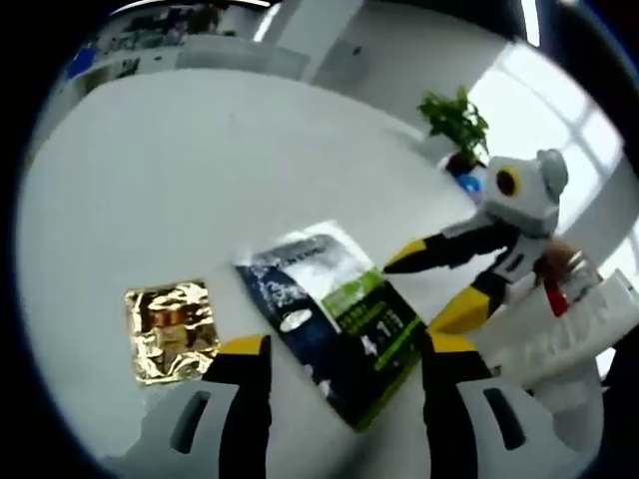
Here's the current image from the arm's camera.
Is the gap between the camera and the crumpled gold foil sachet at pixel [169, 329] smaller than 50 millimetres? no
Tell me: the white table at pixel [199, 180] or the surface at [512, 192], which is nearer the camera? the surface at [512, 192]
Of the two, the potted green plant at pixel [459, 126] and the surface at [440, 270], which one is farther back? the potted green plant at pixel [459, 126]
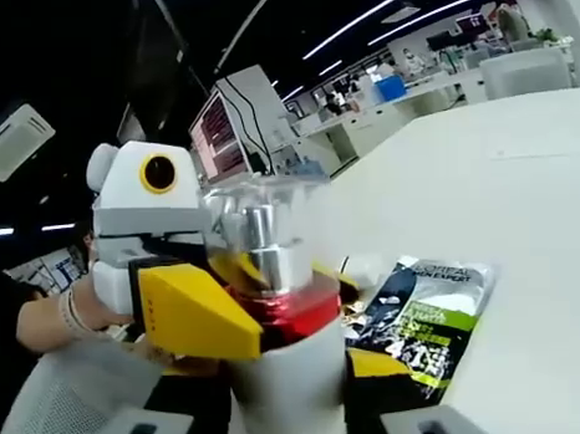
Is the gap between the camera and the surface at [235, 168] smaller than 300 millimetres? no
Tell me: the surface at [252, 18] or the surface at [164, 249], which is nearer the camera? the surface at [164, 249]
Of the two, the surface at [130, 312] and the surface at [108, 243], which one is farther back? the surface at [108, 243]
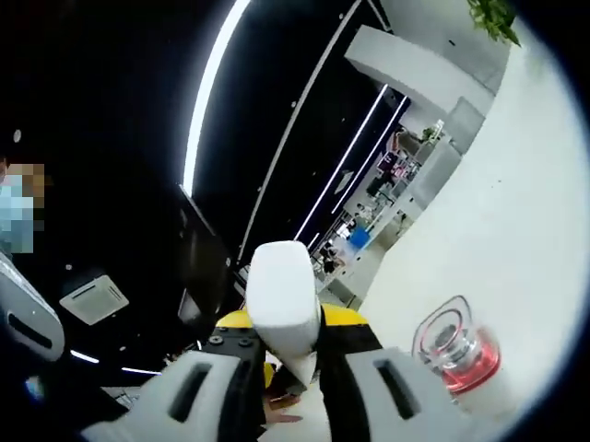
Is the gap between the camera and the surface at [164, 139] smaller than 3600 millimetres? yes
Tell me: the surface at [223, 133] or the surface at [184, 98], which is nearer the camera? the surface at [184, 98]
Of the two, the surface at [223, 267] and the surface at [193, 243], which one is farther back? the surface at [193, 243]
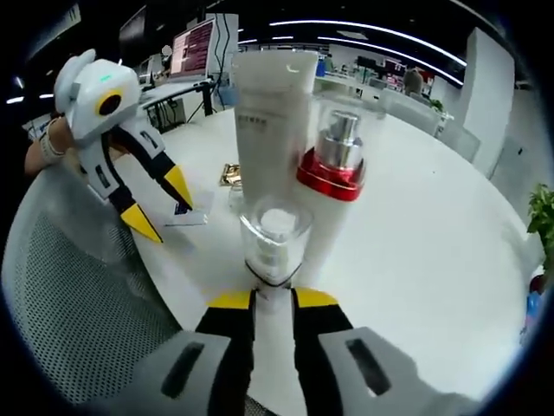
Is the gap between the camera and the surface at [198, 310] smaller than 83 millimetres? no
Tell me: the surface at [267, 71] or the surface at [234, 133], which is nearer the camera? the surface at [267, 71]
Of the two, the surface at [153, 168] and the surface at [260, 72], which one is farther back? the surface at [153, 168]
